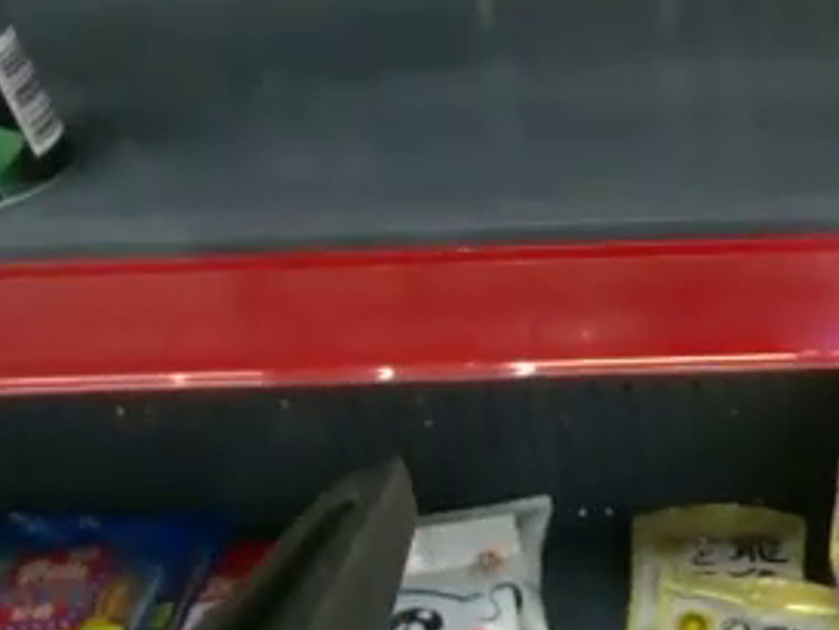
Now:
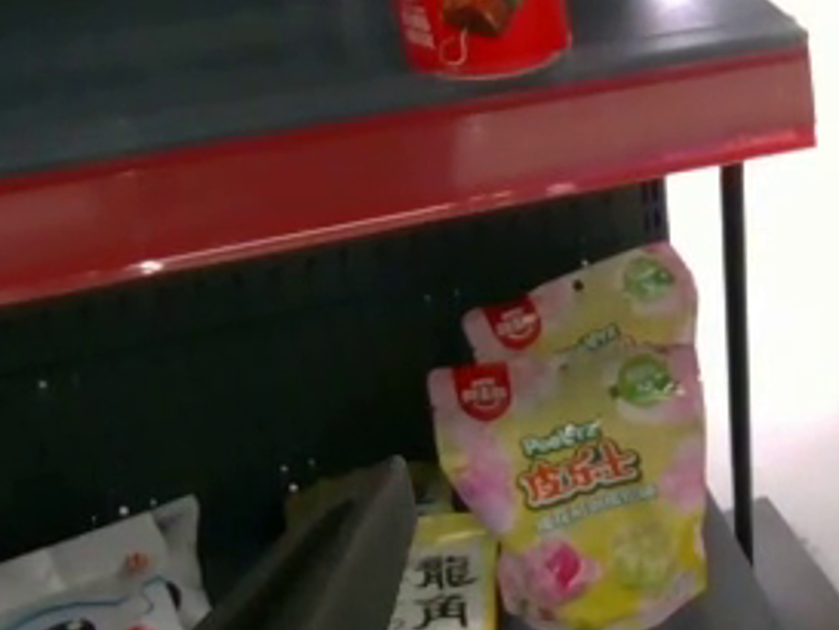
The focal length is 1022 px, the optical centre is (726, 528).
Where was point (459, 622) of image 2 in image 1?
out of view
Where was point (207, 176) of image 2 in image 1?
[762, 273]
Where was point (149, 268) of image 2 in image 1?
[670, 363]
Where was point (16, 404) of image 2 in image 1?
hidden
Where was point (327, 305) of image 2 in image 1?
hidden
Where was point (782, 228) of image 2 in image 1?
out of view
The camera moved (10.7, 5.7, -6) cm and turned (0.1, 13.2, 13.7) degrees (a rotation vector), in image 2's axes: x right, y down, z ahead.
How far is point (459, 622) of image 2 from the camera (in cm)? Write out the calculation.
In image 1: out of view, so can't triangulate
Estimated depth ≈ 70.7 cm
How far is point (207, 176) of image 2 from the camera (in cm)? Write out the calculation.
In image 1: (762, 273)
Lens distortion: small
Corrected for the turn = (762, 273) rotated by (-0.1, -13.2, -13.7) degrees = (463, 296)
Parallax in x = 463 - 207 = 256 px
Pixels from centre = 463 - 726 = -263 px
Depth = (focal length · move right - pixels from centre · move ahead) / parallax = (1022 · 10.7 - (-263) · (-6)) / 256 = (10935.4 - 1578) / 256 = 9357.4 / 256 = 36.6 cm
